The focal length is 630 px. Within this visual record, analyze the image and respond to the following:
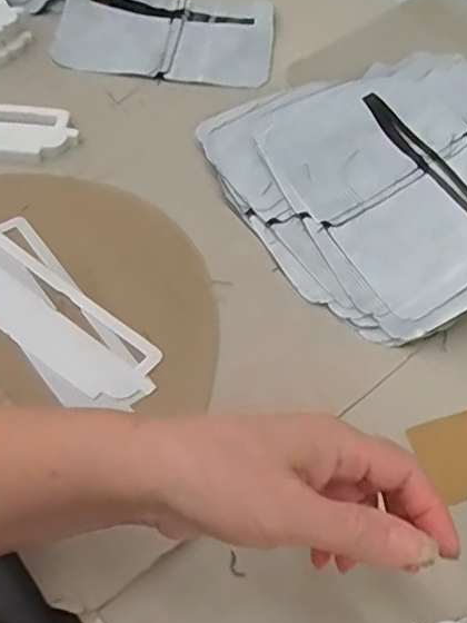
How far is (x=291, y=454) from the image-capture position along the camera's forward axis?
261 mm

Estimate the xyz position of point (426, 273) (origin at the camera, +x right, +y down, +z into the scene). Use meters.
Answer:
(0.133, -0.027, 0.418)

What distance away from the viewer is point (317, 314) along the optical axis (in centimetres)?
43.8

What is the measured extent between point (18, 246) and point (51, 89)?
16.7 centimetres

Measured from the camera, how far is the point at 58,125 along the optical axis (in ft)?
1.702

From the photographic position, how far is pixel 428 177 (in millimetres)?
447

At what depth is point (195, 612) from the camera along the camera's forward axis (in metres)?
0.346

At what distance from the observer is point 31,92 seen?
55.8 cm

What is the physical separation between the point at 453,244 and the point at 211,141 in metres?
0.208

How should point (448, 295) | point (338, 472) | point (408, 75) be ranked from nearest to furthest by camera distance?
1. point (338, 472)
2. point (448, 295)
3. point (408, 75)

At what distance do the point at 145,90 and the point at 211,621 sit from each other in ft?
1.379

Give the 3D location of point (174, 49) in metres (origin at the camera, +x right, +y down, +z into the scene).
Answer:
(-0.054, -0.244, 0.585)

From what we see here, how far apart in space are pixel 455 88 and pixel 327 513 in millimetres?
375

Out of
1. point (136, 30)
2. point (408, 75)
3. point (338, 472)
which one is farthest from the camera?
point (136, 30)

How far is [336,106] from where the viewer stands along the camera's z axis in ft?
1.596

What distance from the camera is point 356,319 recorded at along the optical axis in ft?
1.410

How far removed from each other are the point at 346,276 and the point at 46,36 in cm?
36.9

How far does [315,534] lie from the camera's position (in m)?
0.250

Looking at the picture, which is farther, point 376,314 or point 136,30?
point 136,30

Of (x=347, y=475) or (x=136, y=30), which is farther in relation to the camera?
(x=136, y=30)

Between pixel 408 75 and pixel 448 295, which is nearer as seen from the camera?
pixel 448 295

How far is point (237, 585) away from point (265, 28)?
491mm

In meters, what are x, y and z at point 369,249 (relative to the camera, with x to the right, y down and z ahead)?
(0.097, -0.044, 0.437)
